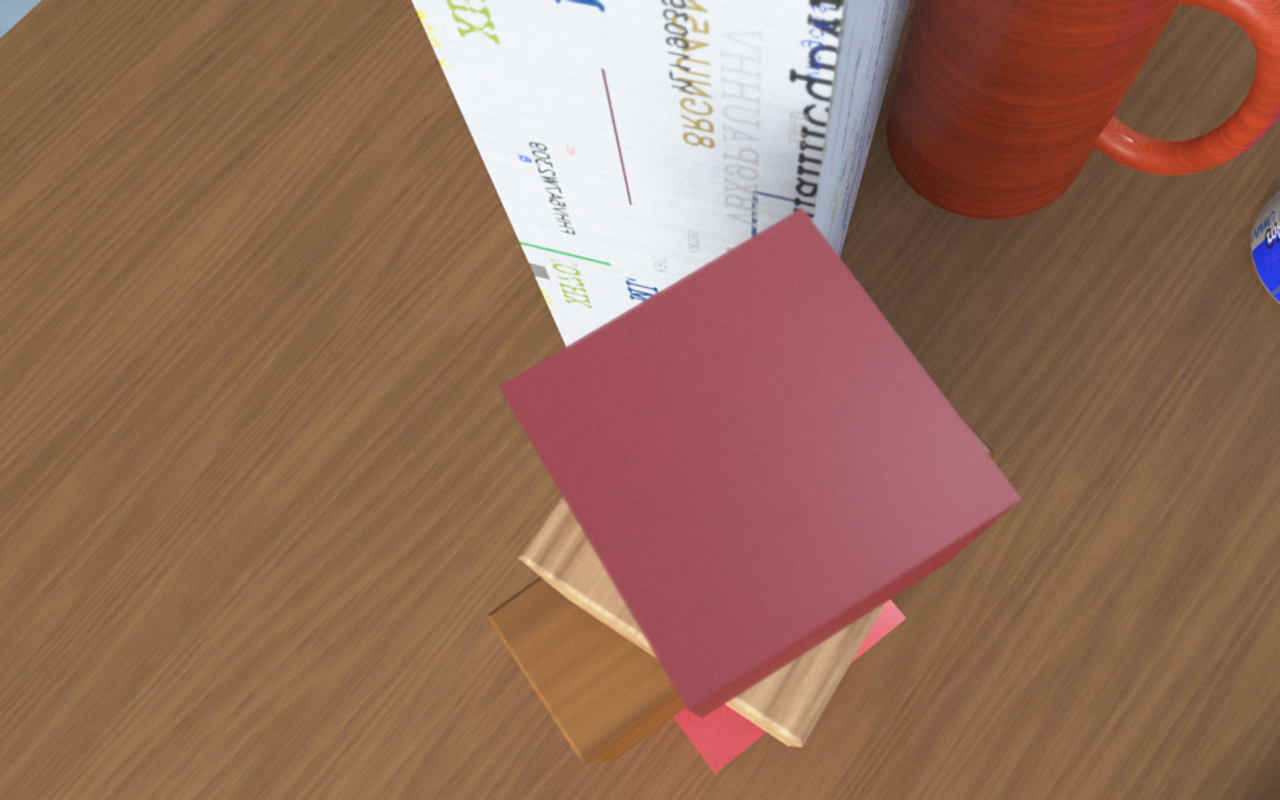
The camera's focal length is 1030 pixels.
pixel <876, 30> distance to camera = 0.194 meters
how much farther pixel <551, 531> is than the block near <756, 460> = 0.040 meters
depth to pixel <593, 282> = 0.208 meters
lens-to-pixel <1023, 662> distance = 0.293 meters
farther item, pixel <546, 692> vs pixel <1158, 15> = pixel <1158, 15>
